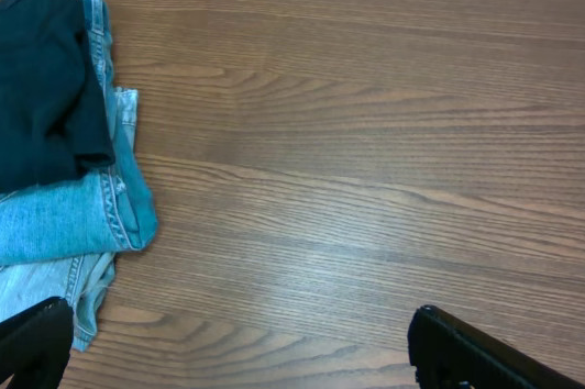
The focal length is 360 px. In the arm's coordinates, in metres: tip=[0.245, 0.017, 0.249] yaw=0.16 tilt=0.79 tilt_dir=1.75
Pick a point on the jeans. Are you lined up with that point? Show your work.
Jeans: at (87, 217)
Spot straight below the gripper: (246, 317)
Offset right in the image ~ -0.134 m
Offset up in the image ~ 0.079 m
Image right, in the arm's axes = (cos(yaw), sin(yaw)) = (cos(0.16), sin(0.16)) = (0.987, 0.159)
Image up, in the arm's axes = (-sin(yaw), cos(yaw)) = (-0.159, 0.987)
Move = offset right * image right + offset up * image up = -0.134 * (0.987, 0.159) + 0.079 * (-0.159, 0.987) = (-0.145, 0.057) m
Target = tip + move = (0.245, 0.017) + (-0.145, 0.057) = (0.100, 0.074) m
Distance to move = sqrt((-0.145)**2 + 0.057**2) = 0.156 m
Lined up (within 0.02 m)? 0.156 >= 0.02, so no
